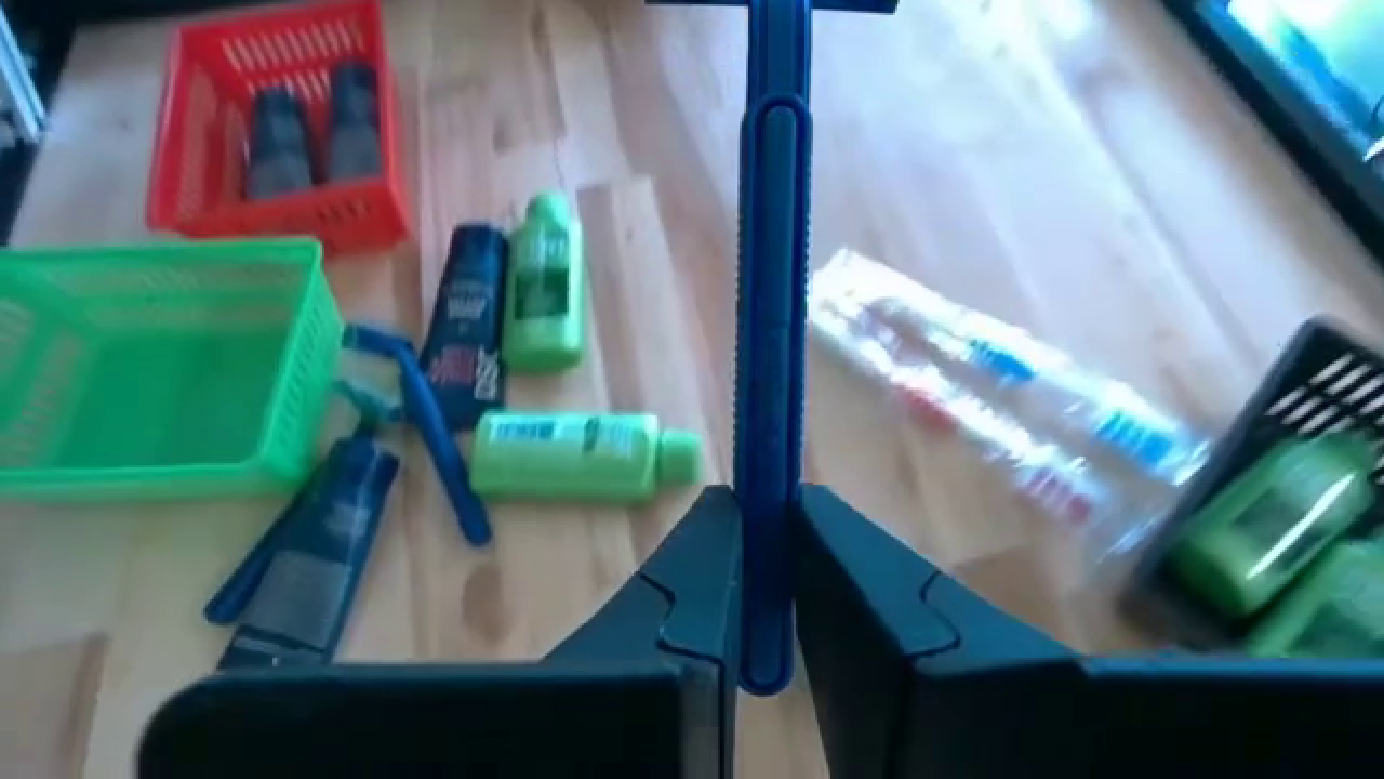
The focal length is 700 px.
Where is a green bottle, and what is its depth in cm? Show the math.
Pixel: (546, 455)
Edge pixels: (472, 455), (699, 458)
Apparent size = sqrt((699 - 472)^2 + (458 - 455)^2) = 227 px
Actual size ≈ 9.7 cm
Distance from the camera = focal length * actual size / apparent size = 700 * 9.7 / 227 = 29.9 cm
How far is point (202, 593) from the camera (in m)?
0.294
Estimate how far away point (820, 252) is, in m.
0.376
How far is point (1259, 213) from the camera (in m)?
0.384
